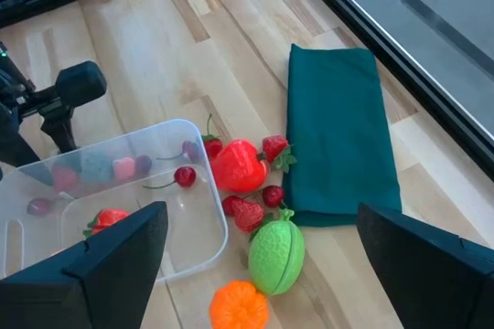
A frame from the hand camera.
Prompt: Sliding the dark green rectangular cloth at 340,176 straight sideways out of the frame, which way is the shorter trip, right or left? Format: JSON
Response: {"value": "right"}

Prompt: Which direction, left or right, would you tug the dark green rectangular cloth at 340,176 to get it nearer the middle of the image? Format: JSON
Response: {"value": "left"}

